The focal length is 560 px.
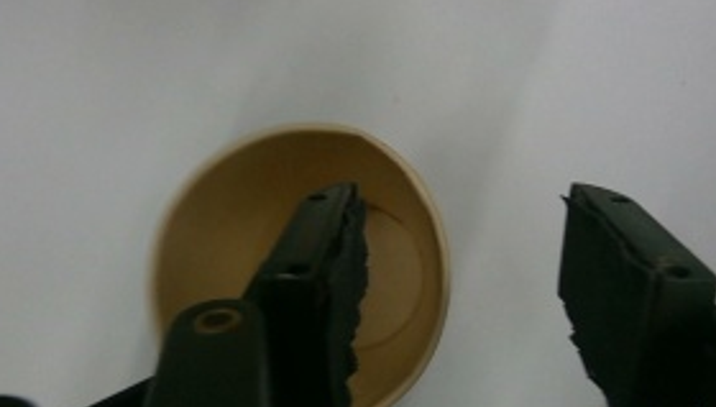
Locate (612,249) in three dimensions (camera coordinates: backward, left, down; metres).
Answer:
(-0.081, -0.039, 0.007)

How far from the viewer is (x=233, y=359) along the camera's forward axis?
0.065 m

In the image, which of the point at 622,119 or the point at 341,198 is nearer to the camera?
the point at 341,198

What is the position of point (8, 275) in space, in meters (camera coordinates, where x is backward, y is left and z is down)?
(-0.235, 0.139, 0.029)

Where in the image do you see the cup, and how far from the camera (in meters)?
[400,280], 0.207 meters

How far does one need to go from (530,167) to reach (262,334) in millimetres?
159

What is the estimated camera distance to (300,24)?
0.743 feet

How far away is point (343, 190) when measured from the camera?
108mm

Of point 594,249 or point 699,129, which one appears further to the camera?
point 699,129

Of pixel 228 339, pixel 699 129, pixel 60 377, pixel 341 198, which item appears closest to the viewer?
pixel 228 339

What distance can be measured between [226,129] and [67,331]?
101mm

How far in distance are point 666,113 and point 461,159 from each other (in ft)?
0.259

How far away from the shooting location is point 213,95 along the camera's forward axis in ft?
0.751

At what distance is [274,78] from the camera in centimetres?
22.6

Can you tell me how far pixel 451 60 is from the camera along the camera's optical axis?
0.704 feet

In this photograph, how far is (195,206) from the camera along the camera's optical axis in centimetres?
14.4

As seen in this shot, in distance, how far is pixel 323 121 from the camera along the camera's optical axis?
0.723 feet

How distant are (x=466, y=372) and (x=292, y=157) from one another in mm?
107
